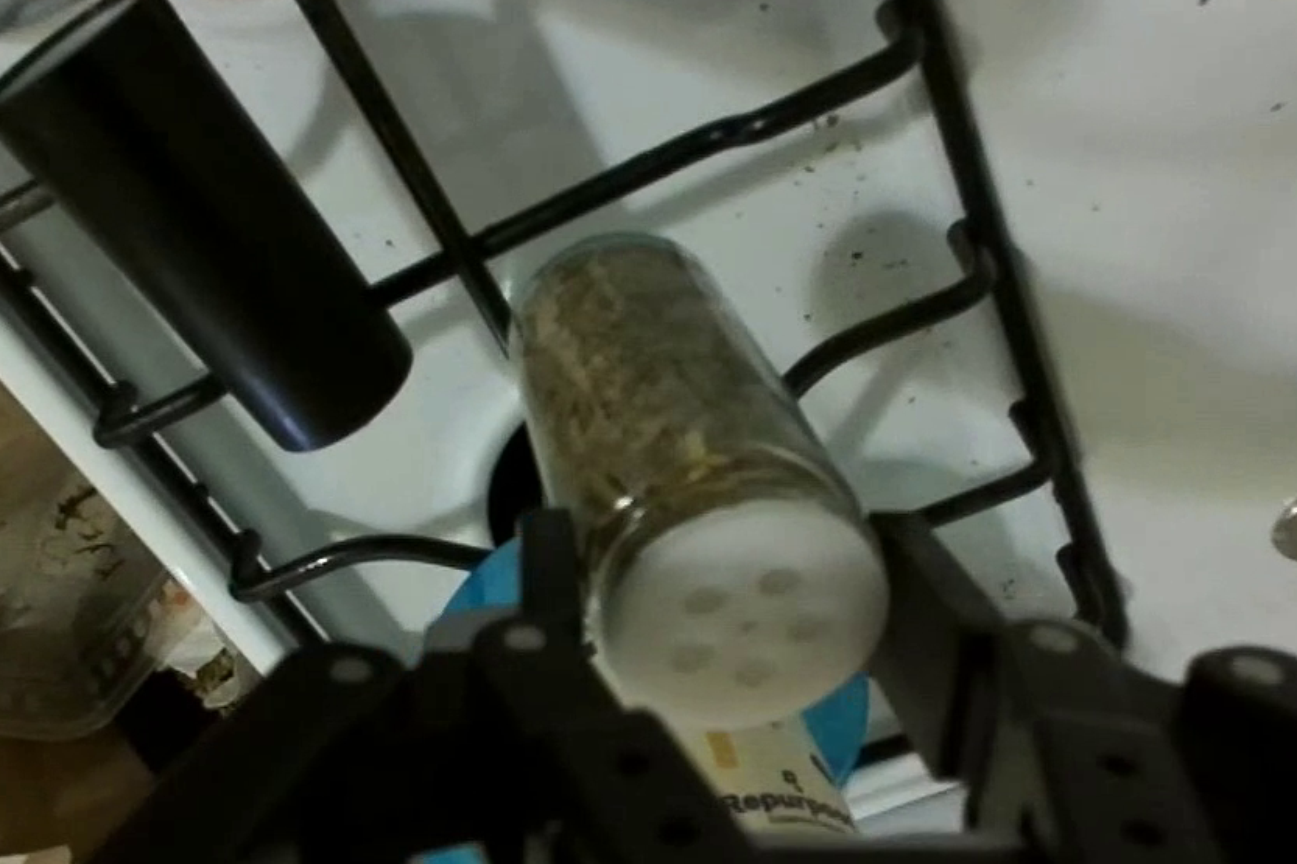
Can you estimate how wide the spice jar actually is? Answer in inches. -> 1.4 inches
How far into the scene is the spice jar, counting from the camera? Answer in inches. -> 5.9 inches
